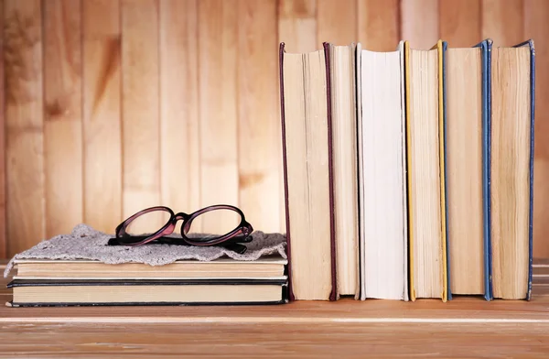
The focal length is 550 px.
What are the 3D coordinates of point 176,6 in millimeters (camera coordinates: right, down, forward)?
(-206, -362, 1161)

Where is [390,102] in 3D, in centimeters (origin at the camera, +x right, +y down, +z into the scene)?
(12, -8, 58)

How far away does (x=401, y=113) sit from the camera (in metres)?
0.57

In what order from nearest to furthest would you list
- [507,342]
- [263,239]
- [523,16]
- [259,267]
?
[507,342] < [259,267] < [263,239] < [523,16]

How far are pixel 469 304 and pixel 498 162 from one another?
0.49 ft

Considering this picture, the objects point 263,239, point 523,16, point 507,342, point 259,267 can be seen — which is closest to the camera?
point 507,342

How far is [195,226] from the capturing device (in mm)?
1179

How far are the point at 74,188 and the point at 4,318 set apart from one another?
0.68 m

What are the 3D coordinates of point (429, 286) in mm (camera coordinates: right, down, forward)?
(163, 112, 581)

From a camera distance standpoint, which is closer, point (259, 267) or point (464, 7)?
point (259, 267)

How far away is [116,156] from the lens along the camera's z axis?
3.83ft

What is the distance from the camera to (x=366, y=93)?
0.58 meters

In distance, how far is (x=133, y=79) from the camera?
1166mm

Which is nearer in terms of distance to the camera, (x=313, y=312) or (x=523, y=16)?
(x=313, y=312)

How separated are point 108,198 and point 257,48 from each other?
0.45m

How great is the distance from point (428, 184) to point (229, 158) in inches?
25.6

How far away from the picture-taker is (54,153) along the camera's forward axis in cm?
117

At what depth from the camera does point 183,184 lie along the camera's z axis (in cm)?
117

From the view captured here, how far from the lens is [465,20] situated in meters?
1.14

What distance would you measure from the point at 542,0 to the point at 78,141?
1.00 meters

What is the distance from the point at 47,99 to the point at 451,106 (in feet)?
2.93

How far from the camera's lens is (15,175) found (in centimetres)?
117

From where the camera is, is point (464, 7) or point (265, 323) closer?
point (265, 323)
